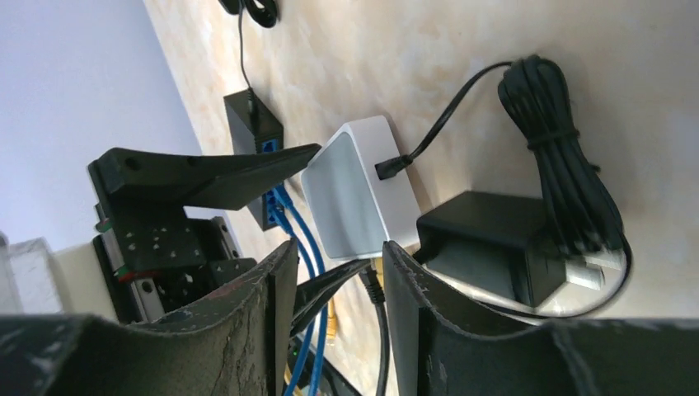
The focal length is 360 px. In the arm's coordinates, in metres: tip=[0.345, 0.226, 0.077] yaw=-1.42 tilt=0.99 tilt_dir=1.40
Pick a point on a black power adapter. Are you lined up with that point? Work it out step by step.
Black power adapter: at (494, 247)
Going straight down, the gripper lands at: (444, 201)
Offset right in the image ≈ 0.049 m
Offset up in the image ≈ 0.023 m (measured parallel to the ground, though from here the point appears below the landing spot)
Image right, in the arm's axes = (cos(yaw), sin(yaw)) = (cos(-1.42), sin(-1.42)) = (0.150, -0.989)
Image up, in the arm's axes = (-sin(yaw), cos(yaw)) = (0.989, 0.150)
Move = offset right · image right + offset up · image up = 0.049 · (0.150, -0.989) + 0.023 · (0.989, 0.150) = (0.030, -0.045) m
New position = tip + move = (0.345, 0.226) + (0.030, -0.045) = (0.375, 0.181) m
Length of the move = √(0.030² + (-0.045)²) = 0.054 m
Lined up (within 0.02 m)? 0.054 ≥ 0.02, so no
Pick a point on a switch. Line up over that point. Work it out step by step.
Switch: at (363, 194)
Going straight down, the gripper lands at: (444, 201)
Offset right in the image ≈ -0.027 m
Offset up in the image ≈ 0.000 m
Image right, in the arm's axes = (cos(yaw), sin(yaw)) = (cos(-1.42), sin(-1.42)) = (0.150, -0.989)
Image up, in the arm's axes = (-sin(yaw), cos(yaw)) = (0.989, 0.150)
Move = offset right · image right + offset up · image up = -0.027 · (0.150, -0.989) + 0.000 · (0.989, 0.150) = (-0.004, 0.027) m
New position = tip + move = (0.345, 0.226) + (-0.004, 0.027) = (0.341, 0.253) m
Length of the move = √((-0.004)² + 0.027²) = 0.027 m
Lined up before moving (within 0.02 m)? 0.027 ≥ 0.02, so no
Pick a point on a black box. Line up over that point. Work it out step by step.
Black box: at (255, 136)
Going straight down, the gripper lands at: (444, 201)
Offset right in the image ≈ -0.182 m
Offset up in the image ≈ -0.027 m (measured parallel to the ground, though from here the point appears above the landing spot)
Image right, in the arm's axes = (cos(yaw), sin(yaw)) = (cos(-1.42), sin(-1.42)) = (0.150, -0.989)
Image up, in the arm's axes = (-sin(yaw), cos(yaw)) = (0.989, 0.150)
Move = offset right · image right + offset up · image up = -0.182 · (0.150, -0.989) + (-0.027) · (0.989, 0.150) = (-0.054, 0.176) m
New position = tip + move = (0.345, 0.226) + (-0.054, 0.176) = (0.291, 0.402) m
Length of the move = √((-0.054)² + 0.176²) = 0.184 m
Lined up before moving (within 0.02 m)? 0.184 ≥ 0.02, so no
